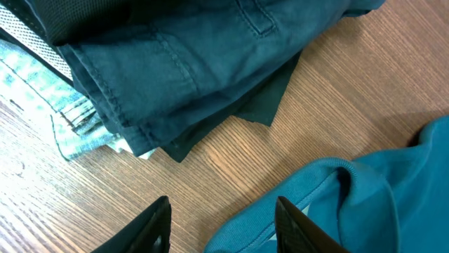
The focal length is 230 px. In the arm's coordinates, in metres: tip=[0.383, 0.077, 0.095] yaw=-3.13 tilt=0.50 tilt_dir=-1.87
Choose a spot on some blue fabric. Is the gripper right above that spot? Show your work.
Blue fabric: at (374, 196)
Where the gripper would land: (203, 167)
Error right in the image ≈ 0.151 m
Error up in the image ≈ -0.024 m
Image right, in the arm's axes = (cos(yaw), sin(yaw)) = (cos(-3.13), sin(-3.13)) = (-1.000, -0.012)
Image up, in the arm's axes = (-sin(yaw), cos(yaw)) = (0.012, -1.000)
Move = error right × image right + error up × image up = 0.151 × (-1.000, -0.012) + (-0.024) × (0.012, -1.000) = (-0.151, 0.022) m
Goal = tip + move = (0.383, 0.077) + (-0.151, 0.022) = (0.232, 0.099) m
Length of the move = √((-0.151)² + 0.022²) = 0.153 m
Lined up (within 0.02 m)? 0.153 ≥ 0.02, so no
